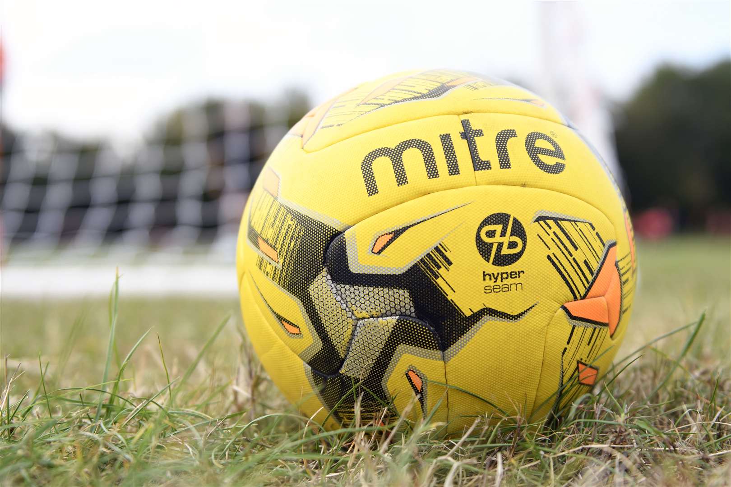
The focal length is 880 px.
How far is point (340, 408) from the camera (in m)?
0.509
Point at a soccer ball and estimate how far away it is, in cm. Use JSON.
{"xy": [436, 254], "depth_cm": 47.0}
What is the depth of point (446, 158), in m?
0.486
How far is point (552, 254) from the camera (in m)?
0.481
